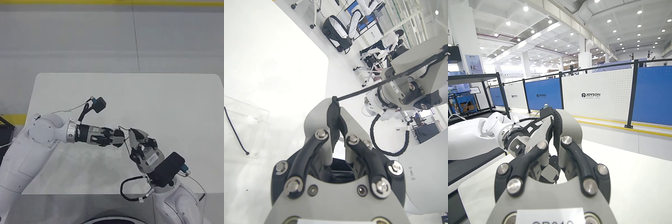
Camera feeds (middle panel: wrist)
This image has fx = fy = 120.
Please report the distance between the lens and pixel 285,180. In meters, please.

The camera is 0.068 meters from pixel 285,180.

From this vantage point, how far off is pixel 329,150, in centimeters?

It's about 9.3 centimeters away.

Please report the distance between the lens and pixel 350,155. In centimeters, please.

8.9 centimeters or so.

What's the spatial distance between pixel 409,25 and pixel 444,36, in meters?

approx 6.456 meters

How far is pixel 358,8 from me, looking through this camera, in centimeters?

It's roughly 205.8 centimeters from the lens.

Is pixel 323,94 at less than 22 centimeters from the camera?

No

